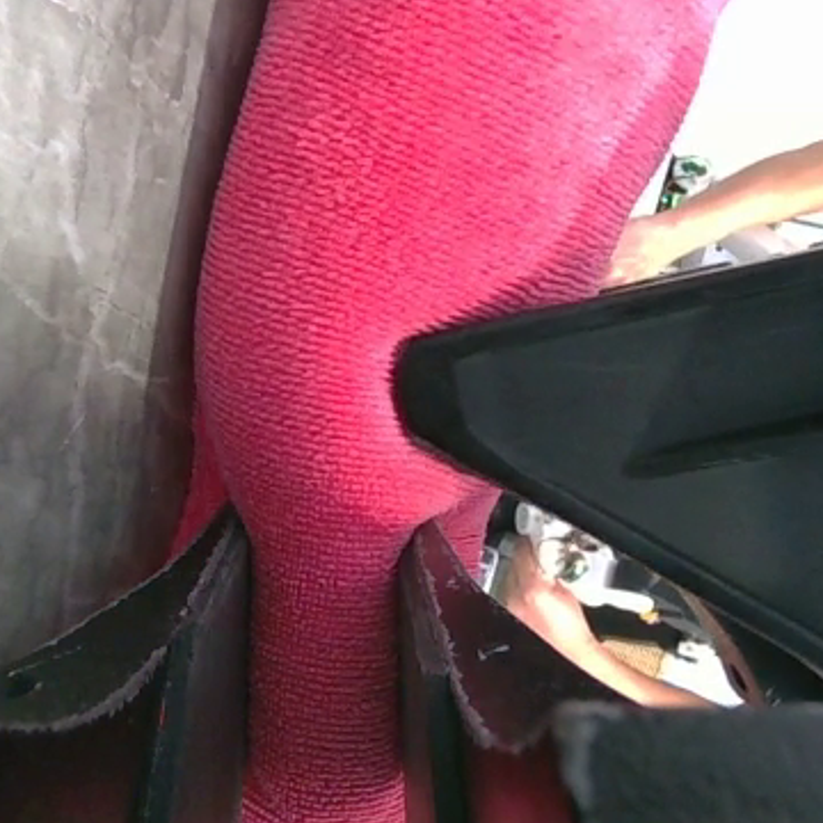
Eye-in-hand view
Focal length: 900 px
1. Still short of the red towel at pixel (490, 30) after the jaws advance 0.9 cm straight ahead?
Yes.
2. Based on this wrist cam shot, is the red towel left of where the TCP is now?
No.
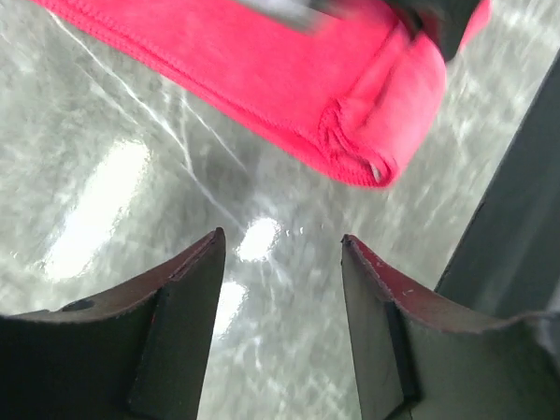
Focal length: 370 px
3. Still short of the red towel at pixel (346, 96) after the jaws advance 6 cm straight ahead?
Yes.
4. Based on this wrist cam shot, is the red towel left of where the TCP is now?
No.
